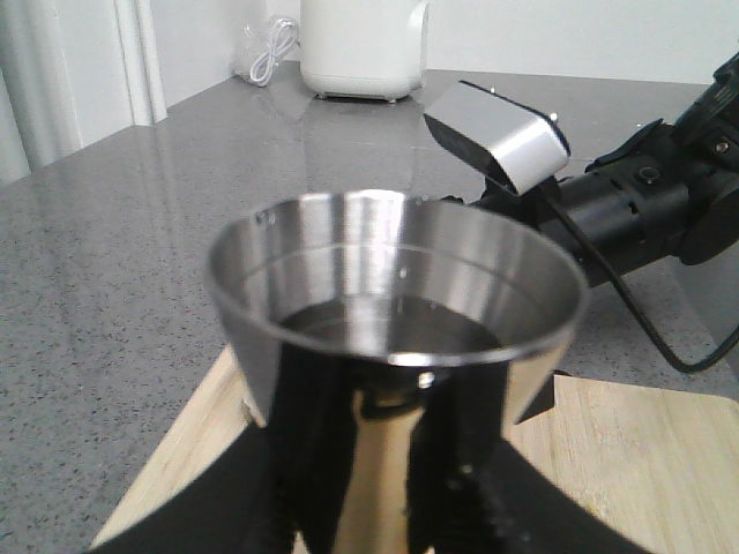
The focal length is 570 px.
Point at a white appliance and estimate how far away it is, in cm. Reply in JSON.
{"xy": [360, 47], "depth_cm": 89.5}
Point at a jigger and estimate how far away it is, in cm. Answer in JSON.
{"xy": [393, 302], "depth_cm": 9.6}
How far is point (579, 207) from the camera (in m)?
0.276
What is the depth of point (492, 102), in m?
0.227
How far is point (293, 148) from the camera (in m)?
0.717
